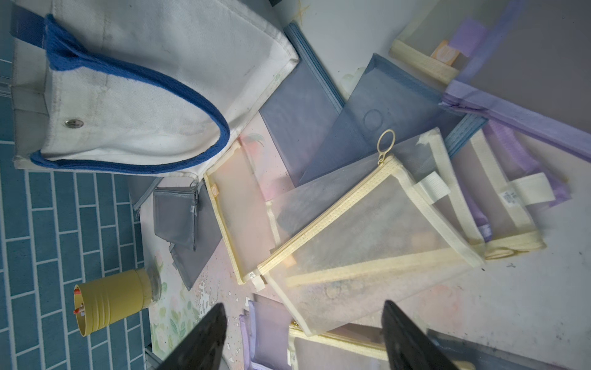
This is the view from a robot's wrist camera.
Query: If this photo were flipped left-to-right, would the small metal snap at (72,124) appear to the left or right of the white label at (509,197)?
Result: Right
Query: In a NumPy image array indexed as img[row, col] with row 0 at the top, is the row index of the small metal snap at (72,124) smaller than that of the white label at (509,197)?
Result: Yes
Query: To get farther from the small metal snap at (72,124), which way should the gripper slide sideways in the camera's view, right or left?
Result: Right
